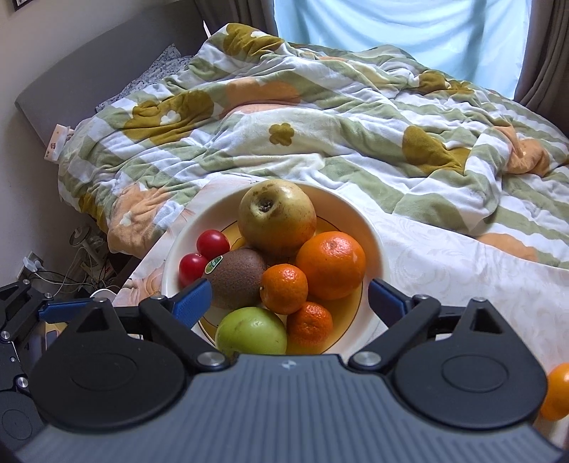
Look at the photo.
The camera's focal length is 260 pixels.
> I want to know how far point <426, 216> is from the camera. A rough figure will do. Tell me briefly.
40 centimeters or so.
> Is the gap between the camera and point <427, 72> smaller than 200 centimeters? (Y/N)
Y
> What's the z-distance of point <86, 152> from the camera? A rough figure will do. Tell me briefly.
About 66 centimeters from the camera.
> I need to know: is point <167, 119> nearer the camera than point <260, 128> is? (Y/N)
N
> How far is point <268, 79> from where the picture was taken? A rough figure will do. Answer in a sentence.
I'd say 71 centimeters.
> What's the camera depth reading for point <116, 173>? A rough figure will do. Tell me briefly.
Roughly 69 centimeters from the viewpoint.
> Q: distance between point <86, 152> and point <260, 128>? A rough figure will do. Tell me briefly.
Best guess: 58 centimeters.
